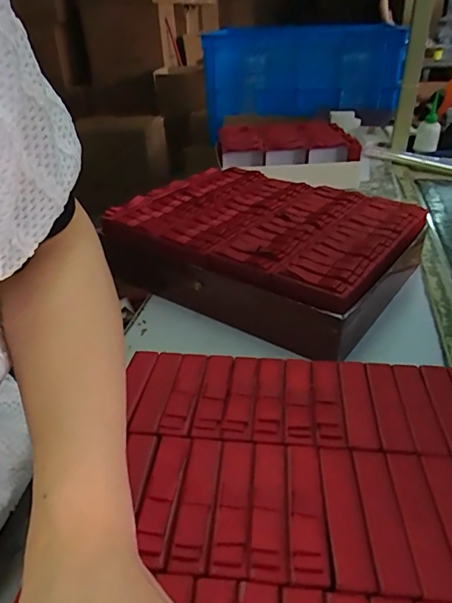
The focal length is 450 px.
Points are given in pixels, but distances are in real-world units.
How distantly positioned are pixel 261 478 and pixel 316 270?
0.917 feet

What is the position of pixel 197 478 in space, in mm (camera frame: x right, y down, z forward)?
(-18, 113, 289)

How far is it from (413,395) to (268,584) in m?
0.177

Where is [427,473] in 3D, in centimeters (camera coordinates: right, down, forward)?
(12.9, 11.0, 28.9)

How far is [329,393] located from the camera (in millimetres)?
347

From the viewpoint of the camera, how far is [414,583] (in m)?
0.235

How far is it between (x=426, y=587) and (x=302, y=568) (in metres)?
0.064

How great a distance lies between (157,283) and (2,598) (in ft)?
1.311

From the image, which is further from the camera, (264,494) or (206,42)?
(206,42)

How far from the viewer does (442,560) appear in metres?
0.244

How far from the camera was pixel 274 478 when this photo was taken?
29.2 centimetres

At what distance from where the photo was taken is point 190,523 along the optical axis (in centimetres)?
26.3

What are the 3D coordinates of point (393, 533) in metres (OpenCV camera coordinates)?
(0.095, 0.131, 0.256)

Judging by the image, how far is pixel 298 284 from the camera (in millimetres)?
498

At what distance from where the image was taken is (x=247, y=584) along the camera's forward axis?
0.783ft

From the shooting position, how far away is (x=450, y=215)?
3.081ft

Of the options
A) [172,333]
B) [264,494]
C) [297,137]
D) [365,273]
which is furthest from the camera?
[297,137]

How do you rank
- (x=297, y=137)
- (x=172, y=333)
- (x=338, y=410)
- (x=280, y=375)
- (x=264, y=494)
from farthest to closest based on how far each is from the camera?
(x=297, y=137) > (x=172, y=333) > (x=280, y=375) > (x=338, y=410) > (x=264, y=494)

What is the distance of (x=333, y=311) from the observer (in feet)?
1.576

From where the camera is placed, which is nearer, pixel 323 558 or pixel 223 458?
pixel 323 558

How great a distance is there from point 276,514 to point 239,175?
2.100ft

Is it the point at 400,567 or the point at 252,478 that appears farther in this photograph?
the point at 252,478

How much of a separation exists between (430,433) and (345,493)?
7.9 cm
